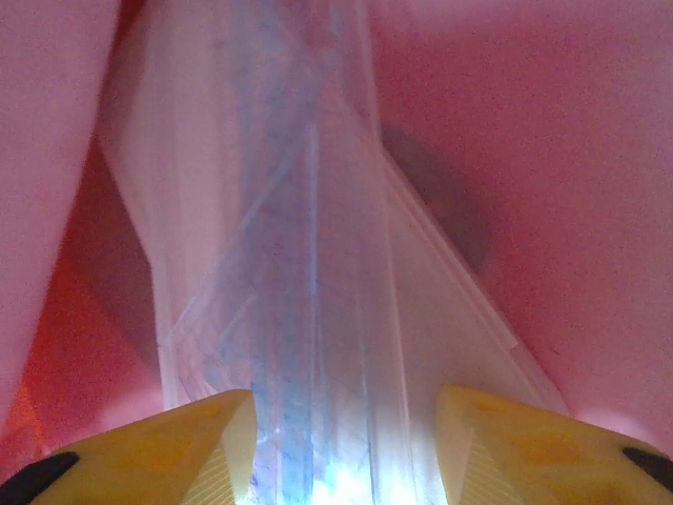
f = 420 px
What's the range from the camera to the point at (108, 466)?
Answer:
Approx. 6.1 cm
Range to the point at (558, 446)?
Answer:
Approx. 6.5 cm
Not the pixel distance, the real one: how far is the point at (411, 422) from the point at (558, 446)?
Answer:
Approx. 2.9 cm
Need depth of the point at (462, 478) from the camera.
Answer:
Approx. 7.6 cm
